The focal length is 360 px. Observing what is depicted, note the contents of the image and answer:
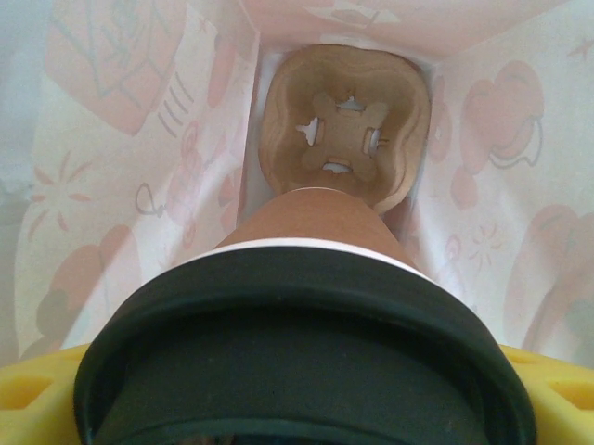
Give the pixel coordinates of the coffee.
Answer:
(316, 217)

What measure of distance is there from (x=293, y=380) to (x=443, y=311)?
0.028 m

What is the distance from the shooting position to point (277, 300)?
0.058 meters

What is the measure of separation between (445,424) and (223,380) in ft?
0.110

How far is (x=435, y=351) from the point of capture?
0.062m

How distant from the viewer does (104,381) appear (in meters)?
0.067

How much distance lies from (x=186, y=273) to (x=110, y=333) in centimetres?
1.6

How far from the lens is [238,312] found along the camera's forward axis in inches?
2.47

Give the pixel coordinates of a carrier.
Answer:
(345, 130)

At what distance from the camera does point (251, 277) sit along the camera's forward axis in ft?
0.197

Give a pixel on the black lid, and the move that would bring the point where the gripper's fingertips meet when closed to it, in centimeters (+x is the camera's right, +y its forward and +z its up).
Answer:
[306,343], offset (0.1, -3.8, 1.6)

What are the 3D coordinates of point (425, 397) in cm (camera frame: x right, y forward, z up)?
(1.9, 5.5, -2.7)

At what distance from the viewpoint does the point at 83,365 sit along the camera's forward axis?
0.063 meters

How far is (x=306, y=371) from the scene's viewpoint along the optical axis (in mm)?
52

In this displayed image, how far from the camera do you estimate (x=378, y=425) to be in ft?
0.160

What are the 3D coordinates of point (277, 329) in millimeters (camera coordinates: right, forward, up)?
(-4, 58, -18)

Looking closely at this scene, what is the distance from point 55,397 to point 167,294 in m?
0.027
